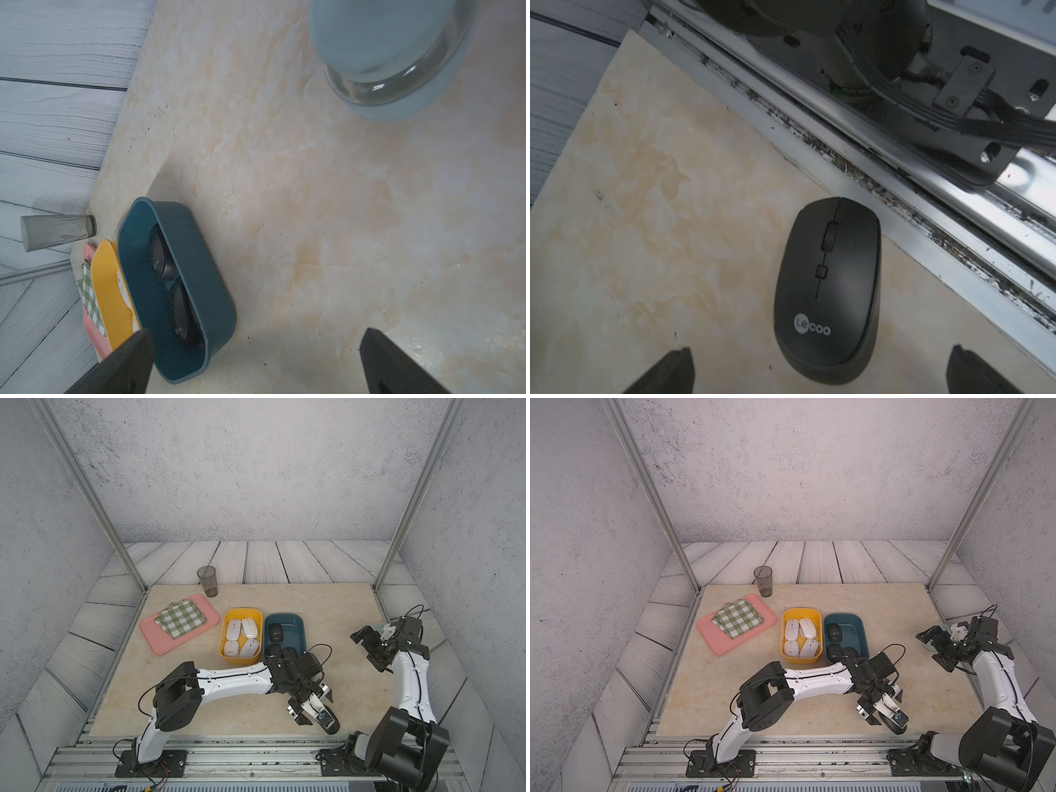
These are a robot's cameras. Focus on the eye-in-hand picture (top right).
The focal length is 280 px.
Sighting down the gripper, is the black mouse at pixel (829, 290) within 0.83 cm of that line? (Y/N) N
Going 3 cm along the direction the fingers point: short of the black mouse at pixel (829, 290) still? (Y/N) Y
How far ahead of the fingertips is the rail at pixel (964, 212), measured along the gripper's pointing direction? I'd say 7 cm.
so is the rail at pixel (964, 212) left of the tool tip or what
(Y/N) N
